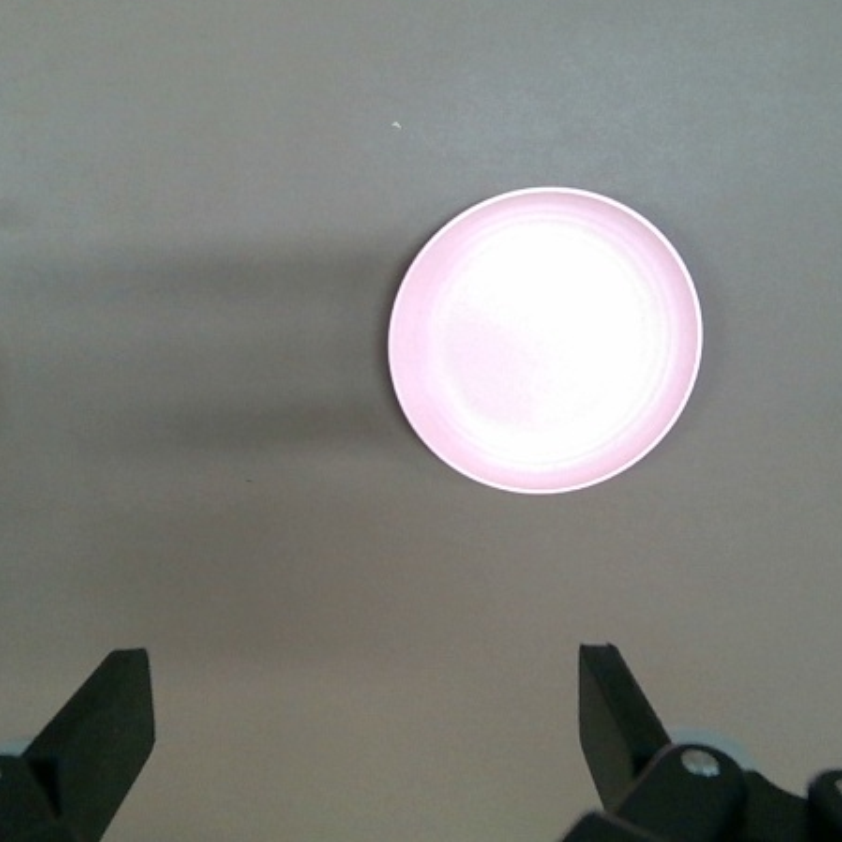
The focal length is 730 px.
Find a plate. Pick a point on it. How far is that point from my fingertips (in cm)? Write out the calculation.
Where the fingertips would meet: pixel (365, 659), depth ≈ 16.4 cm
Plate: pixel (544, 330), depth ≈ 47.0 cm
Ahead = object depth − fingertip depth = 47.0 − 16.4 = 30.6 cm
Right of the fingertips ≈ 9.6 cm
Down from the fingertips ≈ -10.1 cm
Total distance = √(ahead² + right² + down²) = √(30.6² + 9.6² + (-10.1)²) = 33.6 cm
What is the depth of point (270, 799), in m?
0.590
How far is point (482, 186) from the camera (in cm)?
45.6
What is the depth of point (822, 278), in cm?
46.0
